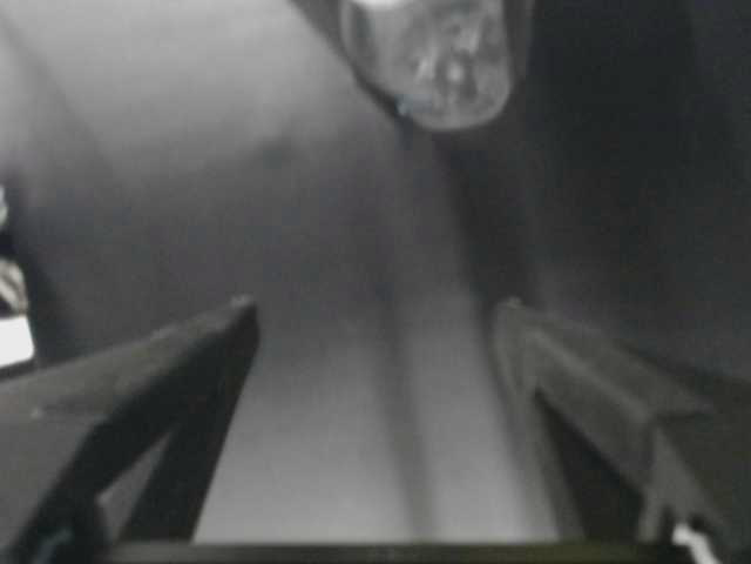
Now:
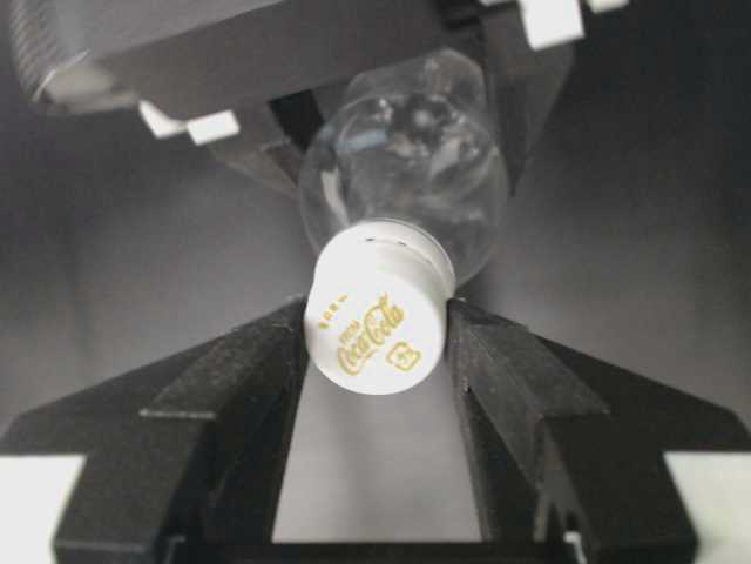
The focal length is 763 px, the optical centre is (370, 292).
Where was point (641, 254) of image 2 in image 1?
[652, 186]
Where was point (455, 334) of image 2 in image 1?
on the gripper
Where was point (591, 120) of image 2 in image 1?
[601, 66]
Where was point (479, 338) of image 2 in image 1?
on the gripper
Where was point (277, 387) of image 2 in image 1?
on the gripper
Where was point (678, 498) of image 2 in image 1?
on the gripper
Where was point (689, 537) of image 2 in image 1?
on the gripper
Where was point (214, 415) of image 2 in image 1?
on the gripper
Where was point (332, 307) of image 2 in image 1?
out of view
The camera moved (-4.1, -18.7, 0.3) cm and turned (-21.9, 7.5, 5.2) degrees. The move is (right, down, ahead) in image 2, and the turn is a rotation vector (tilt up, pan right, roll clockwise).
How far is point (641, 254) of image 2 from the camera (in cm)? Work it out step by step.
In image 1: (652, 186)
Lens distortion: small
Corrected for the turn = (652, 186) rotated by (21.9, -7.5, -5.2) degrees = (548, -158)
Disparity in y = -158 − 254 = -412 px
Pixels from centre = -158 − 292 = -450 px
Depth = (focal length × move down − pixels from centre × move ahead) ÷ disparity = (763 × (-18.7) − (-450) × 0.3) ÷ (-412) = (-14268.1 − (-135)) ÷ (-412) = -14133.1 ÷ (-412) = 34.3 cm
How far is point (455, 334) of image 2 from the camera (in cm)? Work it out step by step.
In image 1: it moves with the camera, so can't triangulate
Depth by eye ≈ 14.5 cm
